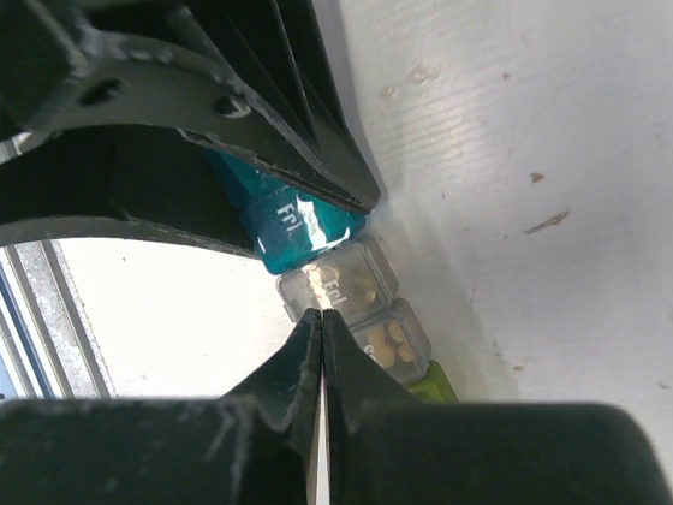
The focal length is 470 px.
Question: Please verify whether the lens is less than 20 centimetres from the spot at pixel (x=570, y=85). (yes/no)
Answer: Yes

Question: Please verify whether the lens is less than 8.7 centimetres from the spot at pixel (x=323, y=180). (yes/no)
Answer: No

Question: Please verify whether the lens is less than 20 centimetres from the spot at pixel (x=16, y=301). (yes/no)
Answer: No

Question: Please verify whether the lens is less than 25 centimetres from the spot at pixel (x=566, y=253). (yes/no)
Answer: Yes

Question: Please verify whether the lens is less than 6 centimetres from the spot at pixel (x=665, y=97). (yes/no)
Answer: No

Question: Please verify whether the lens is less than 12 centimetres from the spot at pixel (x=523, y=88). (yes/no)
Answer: No

